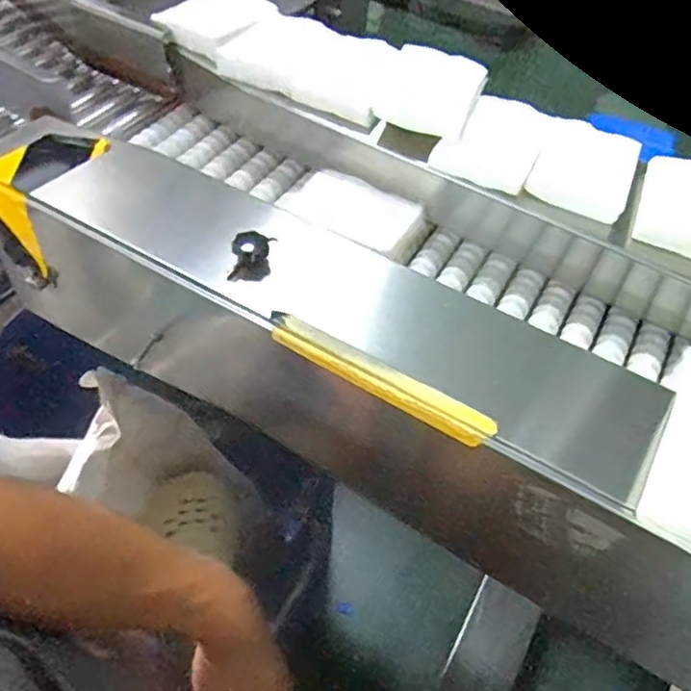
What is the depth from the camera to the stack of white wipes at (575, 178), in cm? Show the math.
Edge pixels: (539, 153), (631, 186)
Actual span across the line of sight ≈ 7.7 cm
Span in pixels = √((631 - 539)² + (186 - 153)²) = 98 px
Focal length ≈ 630 px
Depth = focal length × actual span / span in pixels = 630 × 7.7 / 98 = 49.5 cm
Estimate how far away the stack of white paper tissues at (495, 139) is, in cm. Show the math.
Edge pixels: (436, 144), (527, 177)
Actual span across the line of sight ≈ 7.8 cm
Span in pixels = √((527 - 436)² + (177 - 144)²) = 97 px
Depth = focal length × actual span / span in pixels = 630 × 7.8 / 97 = 50.7 cm
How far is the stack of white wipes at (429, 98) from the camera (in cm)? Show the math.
Edge pixels: (385, 72), (473, 105)
Actual span across the line of sight ≈ 7.8 cm
Span in pixels = √((473 - 385)² + (105 - 72)²) = 94 px
Depth = focal length × actual span / span in pixels = 630 × 7.8 / 94 = 52.3 cm
